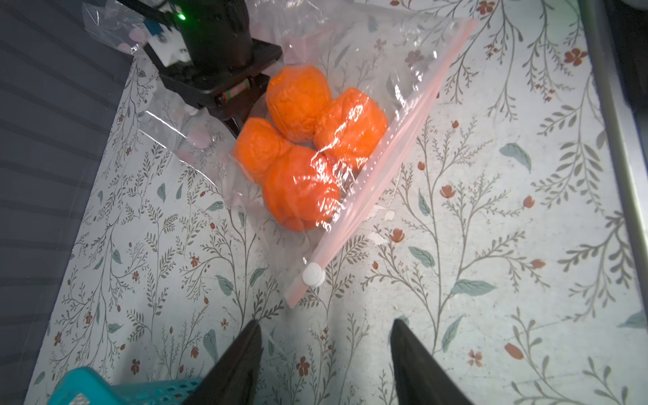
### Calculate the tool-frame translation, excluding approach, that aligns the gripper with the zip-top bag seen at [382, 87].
6.4 cm right; 8.0 cm up.

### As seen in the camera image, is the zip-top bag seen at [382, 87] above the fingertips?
Yes.

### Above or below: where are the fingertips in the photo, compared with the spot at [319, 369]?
Above.

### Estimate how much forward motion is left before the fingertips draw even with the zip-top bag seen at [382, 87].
21.5 cm.

